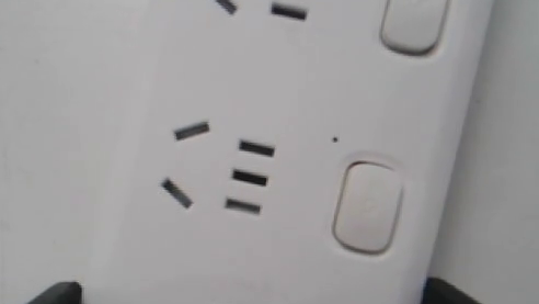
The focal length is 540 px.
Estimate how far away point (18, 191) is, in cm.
14.8
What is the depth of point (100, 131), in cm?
14.8
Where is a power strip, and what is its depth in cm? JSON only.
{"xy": [271, 221], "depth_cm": 10.9}
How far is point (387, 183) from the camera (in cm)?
10.9
